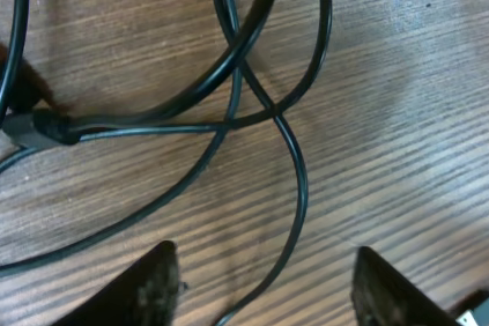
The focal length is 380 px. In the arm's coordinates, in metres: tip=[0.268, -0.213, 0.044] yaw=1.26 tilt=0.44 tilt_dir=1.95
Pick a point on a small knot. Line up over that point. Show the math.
Small knot: at (34, 130)
Going straight down, the gripper lands at: (218, 190)
Offset right in the image ≈ -0.059 m
Offset up in the image ≈ 0.029 m
Image right, in the arm's axes = (cos(yaw), sin(yaw)) = (cos(1.26), sin(1.26)) = (0.306, 0.952)
Image up, in the arm's axes = (-sin(yaw), cos(yaw)) = (-0.952, 0.306)
Move = offset right × image right + offset up × image up = -0.059 × (0.306, 0.952) + 0.029 × (-0.952, 0.306) = (-0.046, -0.047) m
Target = tip + move = (0.268, -0.213) + (-0.046, -0.047) = (0.222, -0.260) m
Distance to move = √((-0.046)² + (-0.047)²) = 0.066 m
Lined up already (within 0.02 m)? 0.066 ≥ 0.02, so no
